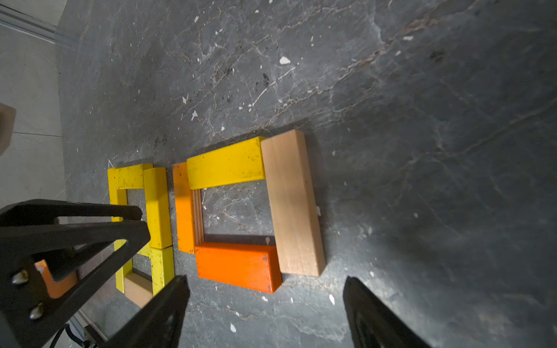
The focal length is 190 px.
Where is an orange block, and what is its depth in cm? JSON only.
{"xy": [238, 265], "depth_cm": 16.1}
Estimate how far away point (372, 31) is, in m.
0.11
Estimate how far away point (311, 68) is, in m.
0.13
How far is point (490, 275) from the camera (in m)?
0.09
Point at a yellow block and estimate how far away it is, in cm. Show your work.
Position in the image: (233, 164)
Endpoints: (225, 147), (230, 184)
Size in pixels = sqrt((230 - 225)^2 + (184 - 147)^2) = 37 px
True size: about 2.9 cm
Depth = focal length * true size / size in pixels = 190 * 2.9 / 37 = 14.9 cm
